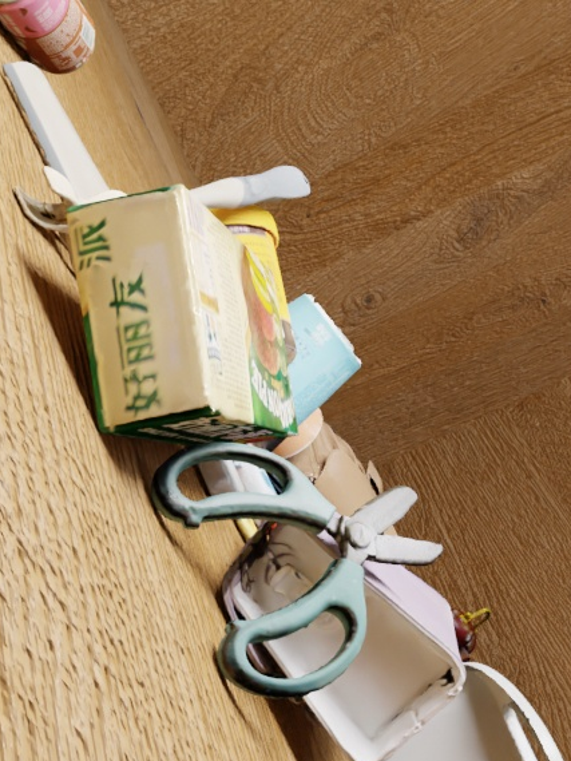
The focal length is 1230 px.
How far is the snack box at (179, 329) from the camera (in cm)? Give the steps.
Opposite edges: (179, 186), (179, 443)
Real span ≈ 14.6 cm
Span in pixels = 443 - 186 = 257 px
Depth = focal length · real span / span in pixels = 1230 · 14.6 / 257 = 69.9 cm
